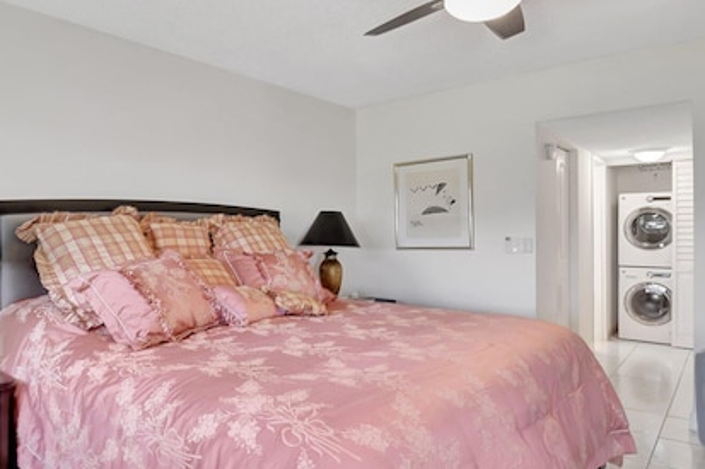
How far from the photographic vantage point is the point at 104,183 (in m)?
2.64

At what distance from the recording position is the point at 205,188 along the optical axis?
322 cm

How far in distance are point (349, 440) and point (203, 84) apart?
275cm

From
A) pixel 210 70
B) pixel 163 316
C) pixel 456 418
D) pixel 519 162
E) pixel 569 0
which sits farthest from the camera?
pixel 519 162

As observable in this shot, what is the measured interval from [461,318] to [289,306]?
0.86 meters

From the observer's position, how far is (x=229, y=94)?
3.39 m

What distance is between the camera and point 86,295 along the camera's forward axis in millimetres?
1870

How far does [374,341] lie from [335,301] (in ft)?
3.55

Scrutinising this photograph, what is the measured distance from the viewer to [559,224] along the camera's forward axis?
4.73 metres

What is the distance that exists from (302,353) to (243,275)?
0.98 m

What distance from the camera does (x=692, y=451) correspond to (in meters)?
3.01

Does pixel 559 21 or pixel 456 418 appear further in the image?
pixel 559 21

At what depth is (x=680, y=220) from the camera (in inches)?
226

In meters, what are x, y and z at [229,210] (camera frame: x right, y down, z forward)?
(-0.85, -0.16, 3.31)

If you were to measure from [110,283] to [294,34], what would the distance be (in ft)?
5.76

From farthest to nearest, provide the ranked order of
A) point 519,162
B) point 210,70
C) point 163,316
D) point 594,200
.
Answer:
point 594,200 > point 519,162 > point 210,70 > point 163,316

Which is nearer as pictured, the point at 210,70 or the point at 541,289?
the point at 210,70

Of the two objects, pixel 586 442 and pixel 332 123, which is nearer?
pixel 586 442

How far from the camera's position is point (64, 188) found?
8.06 ft

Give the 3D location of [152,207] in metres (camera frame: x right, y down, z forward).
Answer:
(-1.19, -0.16, 2.83)

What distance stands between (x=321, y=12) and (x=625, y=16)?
1622 millimetres

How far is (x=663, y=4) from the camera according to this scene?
107 inches

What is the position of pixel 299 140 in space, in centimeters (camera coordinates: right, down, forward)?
(-44, -76, 400)
